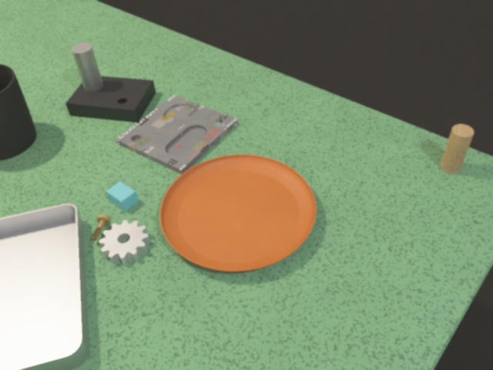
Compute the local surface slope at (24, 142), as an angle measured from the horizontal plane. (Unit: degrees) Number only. 85
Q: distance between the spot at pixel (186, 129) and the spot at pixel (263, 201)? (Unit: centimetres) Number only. 16
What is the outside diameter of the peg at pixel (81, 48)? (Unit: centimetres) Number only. 3
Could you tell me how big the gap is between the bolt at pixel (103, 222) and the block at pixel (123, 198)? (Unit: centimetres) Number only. 2
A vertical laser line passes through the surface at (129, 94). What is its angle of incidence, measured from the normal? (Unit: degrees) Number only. 0
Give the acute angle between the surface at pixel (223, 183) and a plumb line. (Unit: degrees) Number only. 90
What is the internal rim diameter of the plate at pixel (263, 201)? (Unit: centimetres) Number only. 16
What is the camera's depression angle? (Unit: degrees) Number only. 45
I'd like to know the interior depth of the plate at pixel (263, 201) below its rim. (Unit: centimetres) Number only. 1
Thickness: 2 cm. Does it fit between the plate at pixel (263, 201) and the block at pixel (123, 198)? Yes
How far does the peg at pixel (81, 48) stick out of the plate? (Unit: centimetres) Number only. 6
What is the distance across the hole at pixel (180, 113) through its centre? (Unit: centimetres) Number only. 5
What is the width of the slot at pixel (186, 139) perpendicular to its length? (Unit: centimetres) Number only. 3
